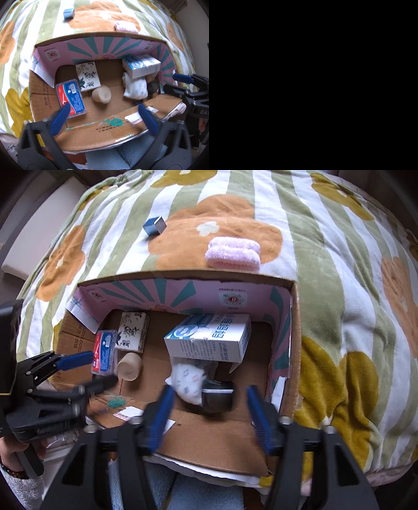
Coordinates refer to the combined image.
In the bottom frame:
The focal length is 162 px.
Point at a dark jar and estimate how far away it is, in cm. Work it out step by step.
Pixel: (218, 396)
Edge pixels: (201, 396), (233, 396)
Size in the image = 233 - 201 = 32 px
True size ≈ 3.3 cm
Distance from the camera = focal length * true size / size in the image = 162 * 3.3 / 32 = 16.7 cm
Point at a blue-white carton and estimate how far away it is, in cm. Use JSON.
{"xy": [209, 337], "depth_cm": 14.7}
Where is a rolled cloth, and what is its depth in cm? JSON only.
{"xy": [190, 382], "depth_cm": 17.1}
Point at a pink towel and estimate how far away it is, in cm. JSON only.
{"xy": [234, 253], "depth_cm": 19.3}
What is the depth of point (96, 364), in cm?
19.6
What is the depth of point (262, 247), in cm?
20.4
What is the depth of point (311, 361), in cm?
17.4
